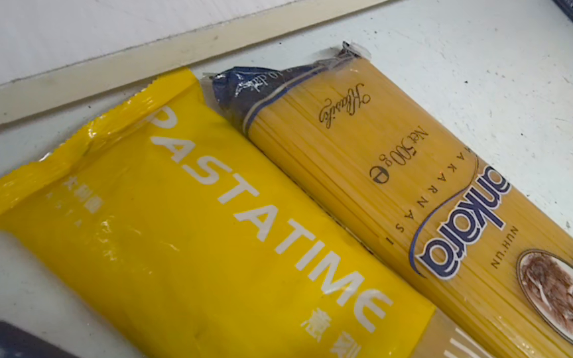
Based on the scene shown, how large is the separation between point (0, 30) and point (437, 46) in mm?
216

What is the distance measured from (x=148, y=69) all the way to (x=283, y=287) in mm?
90

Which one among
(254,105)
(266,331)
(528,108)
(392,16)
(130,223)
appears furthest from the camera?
(392,16)

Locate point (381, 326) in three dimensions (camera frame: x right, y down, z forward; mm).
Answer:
(36, 52, 168)

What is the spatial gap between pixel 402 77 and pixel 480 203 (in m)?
0.097

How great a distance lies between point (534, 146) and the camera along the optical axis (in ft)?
0.807

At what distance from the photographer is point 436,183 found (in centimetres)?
20.5

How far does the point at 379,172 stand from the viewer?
20.4cm

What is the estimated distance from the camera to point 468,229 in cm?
19.3

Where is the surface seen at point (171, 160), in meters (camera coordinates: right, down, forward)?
(-0.042, -0.007, 0.199)

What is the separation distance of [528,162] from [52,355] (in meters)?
0.229

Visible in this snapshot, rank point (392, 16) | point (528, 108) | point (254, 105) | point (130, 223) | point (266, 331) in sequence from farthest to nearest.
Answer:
point (392, 16) → point (528, 108) → point (254, 105) → point (130, 223) → point (266, 331)

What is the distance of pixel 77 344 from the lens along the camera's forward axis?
19.5cm

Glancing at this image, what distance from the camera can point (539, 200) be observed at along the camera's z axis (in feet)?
0.750

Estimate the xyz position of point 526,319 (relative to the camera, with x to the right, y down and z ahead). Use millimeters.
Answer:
(100, 57, 172)

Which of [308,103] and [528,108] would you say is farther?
[528,108]

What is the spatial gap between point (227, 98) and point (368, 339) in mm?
119

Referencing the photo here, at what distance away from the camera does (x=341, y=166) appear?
0.204m

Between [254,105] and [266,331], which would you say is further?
[254,105]

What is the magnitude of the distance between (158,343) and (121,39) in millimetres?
99

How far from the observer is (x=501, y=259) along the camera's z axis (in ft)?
0.612

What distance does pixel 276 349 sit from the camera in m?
0.165

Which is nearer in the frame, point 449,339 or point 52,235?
point 449,339
